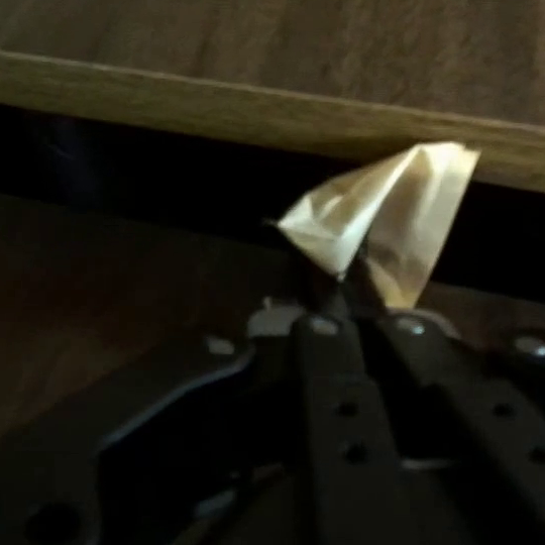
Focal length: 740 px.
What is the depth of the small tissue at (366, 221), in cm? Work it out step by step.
Physical size ≈ 2.8 cm
Endpoints: (336, 278), (406, 150)
Apparent size = √((406 - 336)² + (278 - 150)²) = 146 px
Depth = focal length × physical size / apparent size = 740 × 2.8 / 146 = 14.2 cm
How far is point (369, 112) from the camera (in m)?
0.143
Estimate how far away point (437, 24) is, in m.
0.150
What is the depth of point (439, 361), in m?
0.114
